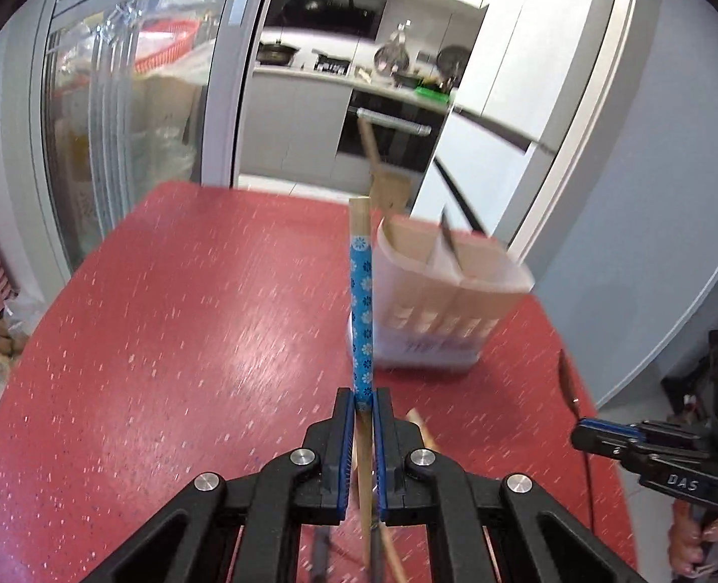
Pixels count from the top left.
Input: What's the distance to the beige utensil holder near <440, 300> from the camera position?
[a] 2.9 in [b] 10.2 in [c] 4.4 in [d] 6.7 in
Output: [b]
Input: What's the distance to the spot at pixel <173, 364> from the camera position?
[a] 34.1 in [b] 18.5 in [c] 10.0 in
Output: [c]
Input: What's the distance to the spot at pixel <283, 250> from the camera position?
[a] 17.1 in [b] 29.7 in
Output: [a]
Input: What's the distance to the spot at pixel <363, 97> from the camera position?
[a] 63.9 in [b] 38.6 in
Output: [a]
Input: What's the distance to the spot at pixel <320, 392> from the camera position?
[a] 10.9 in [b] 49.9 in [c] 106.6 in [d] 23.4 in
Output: [a]
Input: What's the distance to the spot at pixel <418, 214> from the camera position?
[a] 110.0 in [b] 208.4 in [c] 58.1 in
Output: [c]
